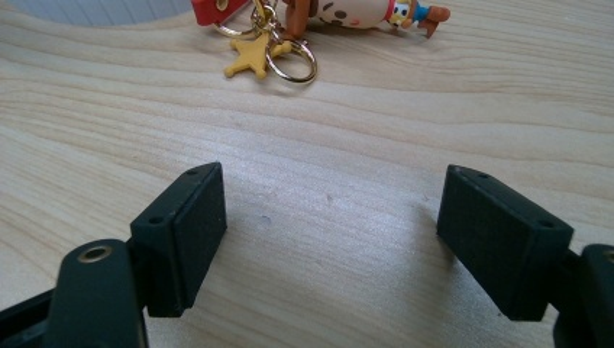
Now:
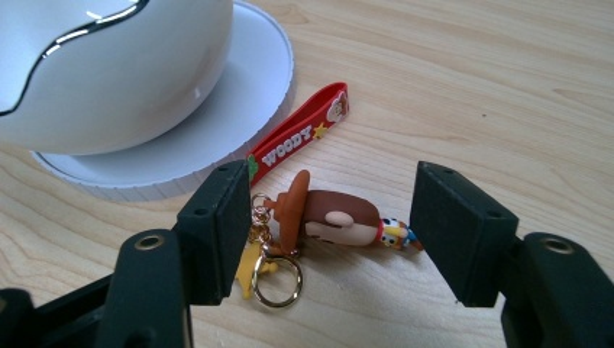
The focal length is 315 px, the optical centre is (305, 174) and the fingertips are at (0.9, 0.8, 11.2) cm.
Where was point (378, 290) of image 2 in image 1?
[393, 69]
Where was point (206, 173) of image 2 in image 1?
out of view
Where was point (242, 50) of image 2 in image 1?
out of view
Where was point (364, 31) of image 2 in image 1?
out of view
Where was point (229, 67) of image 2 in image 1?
out of view
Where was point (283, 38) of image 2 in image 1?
out of view
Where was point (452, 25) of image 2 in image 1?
out of view
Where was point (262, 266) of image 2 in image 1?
[274, 47]
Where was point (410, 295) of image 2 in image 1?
[426, 70]
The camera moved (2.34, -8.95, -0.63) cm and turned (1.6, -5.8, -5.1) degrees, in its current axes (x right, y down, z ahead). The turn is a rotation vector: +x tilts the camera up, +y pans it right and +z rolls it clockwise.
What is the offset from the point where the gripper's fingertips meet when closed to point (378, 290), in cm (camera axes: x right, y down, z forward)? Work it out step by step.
Match in image 1: (393, 69)
Lens distortion: small
With the camera's turn undone = (393, 69) rotated by (-1.6, 5.8, 5.1) degrees = (437, 85)
Parallax in y = 85 − 290 = -205 px
Pixels from centre = 85 − 174 = -89 px
Depth = (focal length × move down − pixels from centre × move ahead) / parallax = (315 × (-8.95) − (-89) × (-0.63)) / (-205) = (-2819.25 − 56.07) / (-205) = -2875.32 / (-205) = 14.0 cm
Right of the camera = (x − centre x) × depth / focal length = (378 − 305) × 14.0 / 315 = 3.2 cm
Down from the camera = (y − centre y) × depth / focal length = (290 − 174) × 14.0 / 315 = 5.2 cm
Offset = (right, down, depth) − fingertips = (3.2, 5.2, 14.0) − (0.9, 0.8, 11.2) = (2.3, 4.4, 2.8) cm
Between the fingers? no
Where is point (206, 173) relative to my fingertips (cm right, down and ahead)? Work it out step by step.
Match in image 1: out of view, so can't triangulate
Estimated depth ≈ 16.2 cm
Right of the camera = (x − centre x) × depth / focal length = (206 − 305) × 16.2 / 315 = -5.1 cm
Down from the camera = (y − centre y) × depth / focal length = (173 − 174) × 16.2 / 315 = -0.1 cm
Offset = (right, down, depth) − fingertips = (-5.1, -0.1, 16.2) − (0.9, 0.8, 11.2) = (-6.0, -0.9, 5.0) cm
Between the fingers? no
